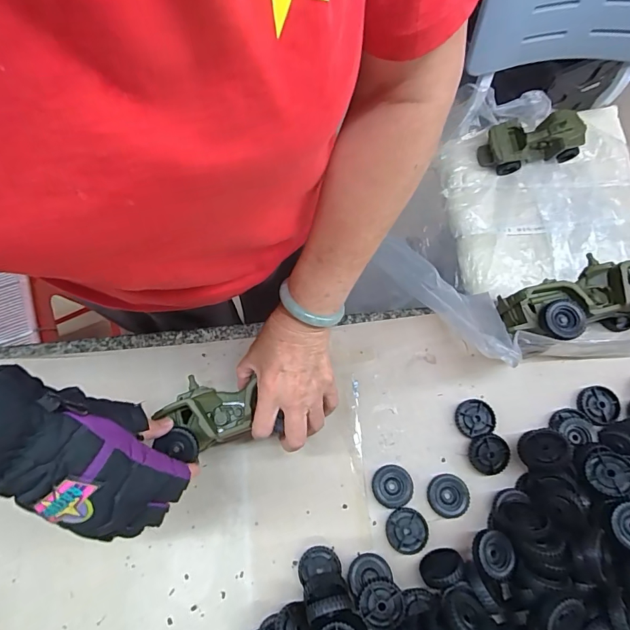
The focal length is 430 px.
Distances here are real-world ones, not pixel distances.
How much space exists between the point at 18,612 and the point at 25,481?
0.250 m

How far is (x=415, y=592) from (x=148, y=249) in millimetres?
423

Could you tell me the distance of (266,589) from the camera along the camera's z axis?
17.60 inches

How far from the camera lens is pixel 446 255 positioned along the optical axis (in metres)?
0.848

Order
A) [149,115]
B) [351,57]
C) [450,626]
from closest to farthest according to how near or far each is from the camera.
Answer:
[149,115], [351,57], [450,626]

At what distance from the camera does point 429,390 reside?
1.702 feet

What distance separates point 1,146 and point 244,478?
41.2cm

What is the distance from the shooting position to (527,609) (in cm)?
41.0

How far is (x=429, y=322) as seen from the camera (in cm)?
54.3

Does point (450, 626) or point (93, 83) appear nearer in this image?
point (93, 83)

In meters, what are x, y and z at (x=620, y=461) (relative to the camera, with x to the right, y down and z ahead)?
(0.314, 0.151, 0.442)

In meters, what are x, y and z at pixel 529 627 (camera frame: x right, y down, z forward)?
(0.199, 0.290, 0.398)

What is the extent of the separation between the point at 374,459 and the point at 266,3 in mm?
441

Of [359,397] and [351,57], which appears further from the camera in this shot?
[359,397]

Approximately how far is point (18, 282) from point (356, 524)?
2.658 feet

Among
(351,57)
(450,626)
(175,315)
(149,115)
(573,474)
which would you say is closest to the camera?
(149,115)

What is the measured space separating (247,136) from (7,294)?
859 mm

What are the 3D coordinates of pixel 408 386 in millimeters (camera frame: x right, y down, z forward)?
(113, 87, 521)

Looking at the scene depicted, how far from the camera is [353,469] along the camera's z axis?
48.5cm

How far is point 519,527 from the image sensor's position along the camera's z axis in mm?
423

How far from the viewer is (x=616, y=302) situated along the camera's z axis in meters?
0.481

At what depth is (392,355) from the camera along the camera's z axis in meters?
0.533
